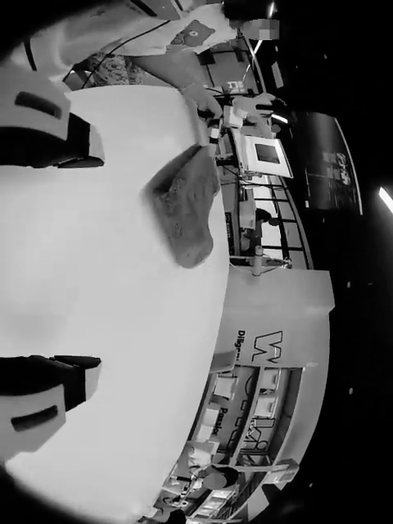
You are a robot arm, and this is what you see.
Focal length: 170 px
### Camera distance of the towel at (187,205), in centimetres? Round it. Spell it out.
Twenty-seven centimetres

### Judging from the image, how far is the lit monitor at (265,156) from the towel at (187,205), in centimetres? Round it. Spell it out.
Seventy-two centimetres

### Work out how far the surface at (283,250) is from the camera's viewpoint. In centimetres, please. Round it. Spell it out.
Three hundred fifty-seven centimetres

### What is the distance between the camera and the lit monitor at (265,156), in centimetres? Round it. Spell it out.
Sixty-seven centimetres

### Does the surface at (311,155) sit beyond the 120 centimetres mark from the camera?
Nope

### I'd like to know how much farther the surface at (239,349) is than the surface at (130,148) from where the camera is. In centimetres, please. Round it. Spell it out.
Two hundred twelve centimetres

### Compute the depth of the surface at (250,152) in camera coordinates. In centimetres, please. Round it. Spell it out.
Sixty-nine centimetres

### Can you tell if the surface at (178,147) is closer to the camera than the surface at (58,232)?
Nope

